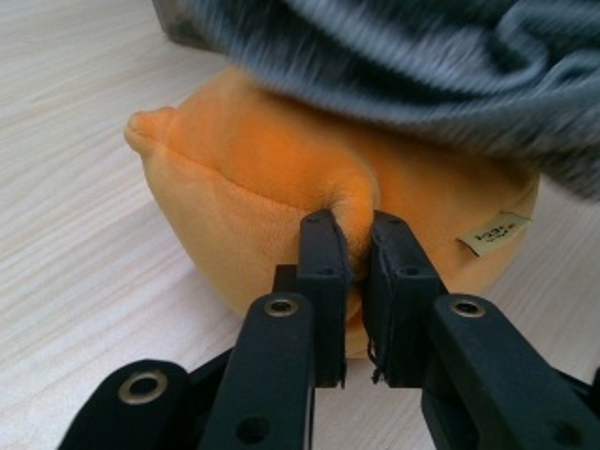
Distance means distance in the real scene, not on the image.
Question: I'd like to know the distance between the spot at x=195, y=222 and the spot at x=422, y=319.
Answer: about 74 millimeters

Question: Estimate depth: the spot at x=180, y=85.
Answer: about 280 millimeters

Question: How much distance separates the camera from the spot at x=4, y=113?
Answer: about 257 millimeters

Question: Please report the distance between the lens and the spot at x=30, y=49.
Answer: about 303 millimeters

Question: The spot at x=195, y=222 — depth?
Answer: about 122 millimeters

